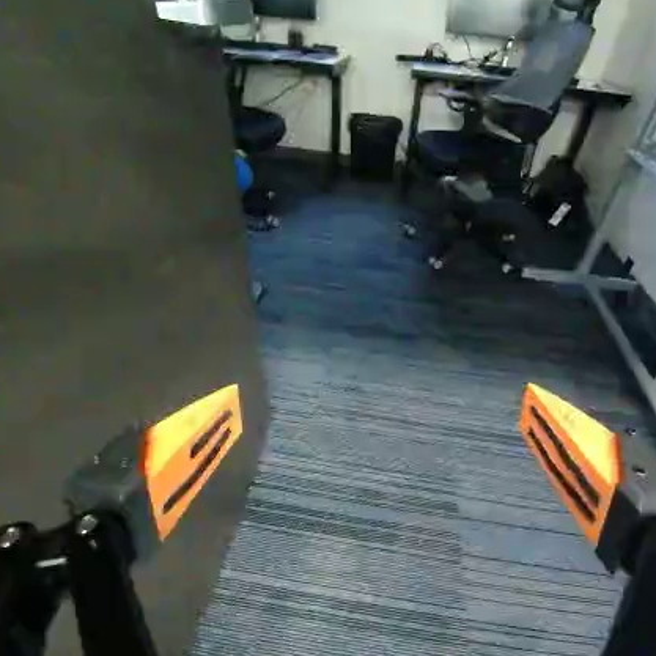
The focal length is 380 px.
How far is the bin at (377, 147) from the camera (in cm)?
272.8
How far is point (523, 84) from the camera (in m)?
1.65
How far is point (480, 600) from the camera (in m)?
0.82
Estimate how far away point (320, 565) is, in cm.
85.2
